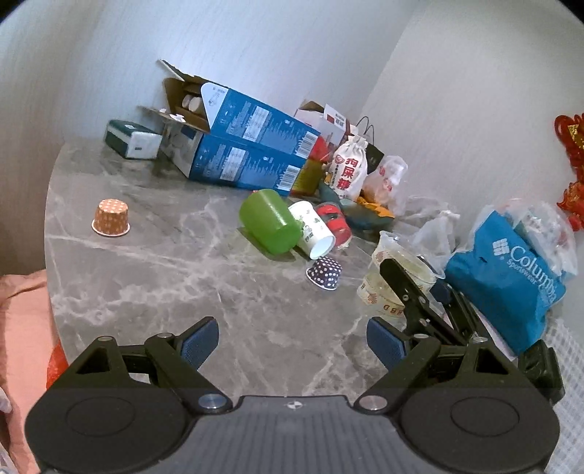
### Length of the straight line joining the point at column 99, row 293 and the point at column 319, row 248?
(A) 26 inches
(B) 13 inches
B

### Which lies at the greater depth: the point at column 404, row 97 or the point at column 99, row 293?
(A) the point at column 404, row 97
(B) the point at column 99, row 293
A

### how far is it the point at column 145, row 238 to the point at column 239, row 293
(A) 5 inches
(B) 10 inches
A

